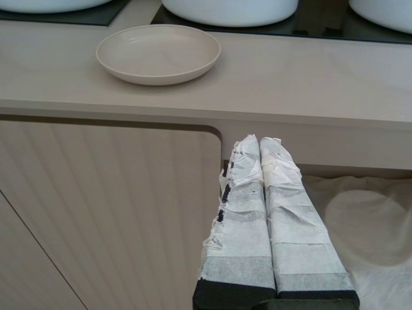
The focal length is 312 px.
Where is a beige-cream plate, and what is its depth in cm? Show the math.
Pixel: (158, 53)
Edge pixels: (96, 55), (219, 55)
Size in pixels = 219 - 96 = 123 px
True size ≈ 19.3 cm
Depth = focal length * true size / size in pixels = 312 * 19.3 / 123 = 49.0 cm
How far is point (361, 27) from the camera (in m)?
0.676
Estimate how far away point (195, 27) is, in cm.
63.1
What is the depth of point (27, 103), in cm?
42.7
